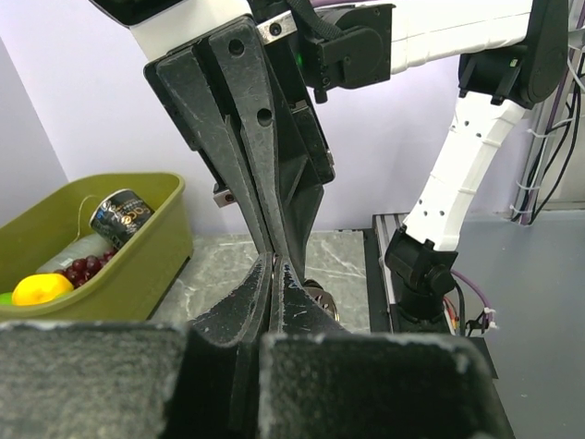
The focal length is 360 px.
In camera coordinates, the spot at pixel x=380, y=147 has a depth of 28.9 inches.
The range from the camera to the spot at pixel x=16, y=116 is 28.1 inches.
The range from the camera to the spot at pixel x=279, y=18 is 6.8 inches.
The spot at pixel x=116, y=213 sits 24.8 inches from the camera.
The depth offset of the spot at pixel x=368, y=104 relative to the spot at pixel x=197, y=132 is 20.4 inches.
From where the picture was taken, the spot at pixel x=387, y=151 is about 29.0 inches away.
The segment joining the spot at pixel x=380, y=147 and the spot at pixel x=387, y=151 has a length of 0.7 inches.
In the real scene, the spot at pixel x=116, y=213 and the spot at pixel x=197, y=132 are separated by 20.8 inches, point to point.
